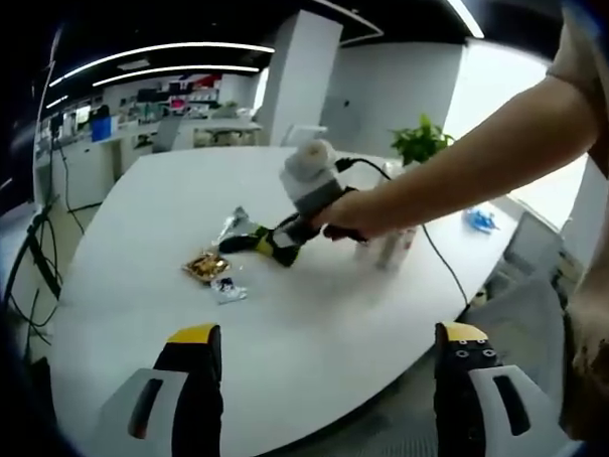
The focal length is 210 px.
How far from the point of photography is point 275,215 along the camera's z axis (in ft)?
1.547

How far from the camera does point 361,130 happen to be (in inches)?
112.52

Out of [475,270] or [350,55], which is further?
[350,55]

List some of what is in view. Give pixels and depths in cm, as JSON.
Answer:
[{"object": "white table", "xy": [310, 320], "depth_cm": 25.4}]

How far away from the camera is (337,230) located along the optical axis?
0.963ft

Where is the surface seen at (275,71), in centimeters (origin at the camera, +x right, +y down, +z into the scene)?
(-43.7, -210.2, 228.9)

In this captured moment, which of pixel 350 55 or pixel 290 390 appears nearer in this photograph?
pixel 290 390

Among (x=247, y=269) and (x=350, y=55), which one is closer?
(x=247, y=269)

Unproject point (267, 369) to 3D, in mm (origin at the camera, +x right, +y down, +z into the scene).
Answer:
(-42, 148, 188)

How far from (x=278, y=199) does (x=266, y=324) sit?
1.181 ft

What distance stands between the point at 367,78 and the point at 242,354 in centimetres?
351.3

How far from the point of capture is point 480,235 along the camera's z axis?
0.619 metres

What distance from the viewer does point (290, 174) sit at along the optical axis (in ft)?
0.811

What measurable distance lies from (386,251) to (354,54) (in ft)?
12.396

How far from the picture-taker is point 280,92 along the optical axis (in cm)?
229.7

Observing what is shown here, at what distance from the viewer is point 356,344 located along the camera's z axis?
9.02 inches

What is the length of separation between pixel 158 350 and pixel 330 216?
262 millimetres

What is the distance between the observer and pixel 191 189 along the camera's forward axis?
526 mm
